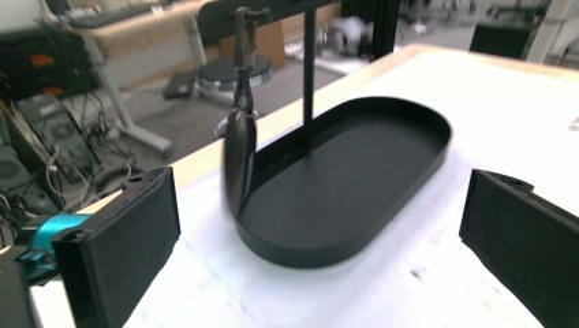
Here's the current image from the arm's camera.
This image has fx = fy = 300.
Q1. Looking at this photo, what's the depth of point (352, 297)?
A1. 0.8 feet

Q2. How far does point (41, 64) lie from the point of view of this shot?
A2. 6.7 feet

Q3. From the viewpoint of this shot, is point (286, 66) under 4.7 feet away?
A3. no

Q4. Could you estimate how far point (415, 140) is from the camera?
A4. 1.3 feet

